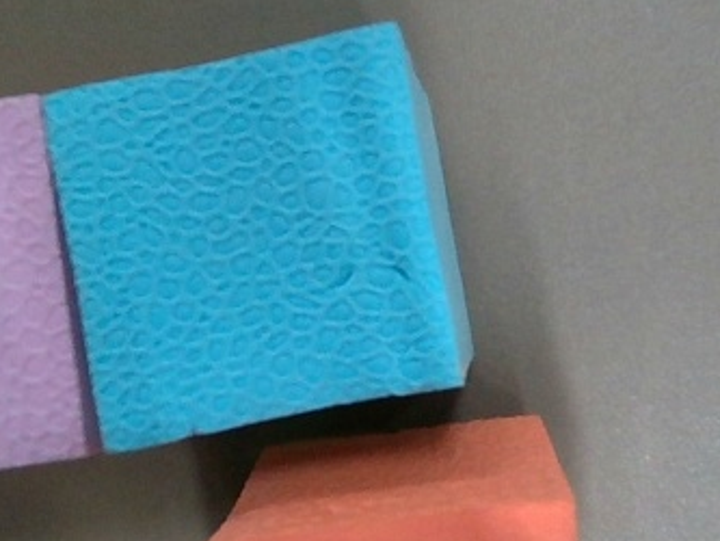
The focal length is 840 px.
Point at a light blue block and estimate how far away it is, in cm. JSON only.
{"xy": [254, 206], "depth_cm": 13.3}
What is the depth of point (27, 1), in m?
0.195
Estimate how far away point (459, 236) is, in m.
0.193
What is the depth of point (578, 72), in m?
0.193
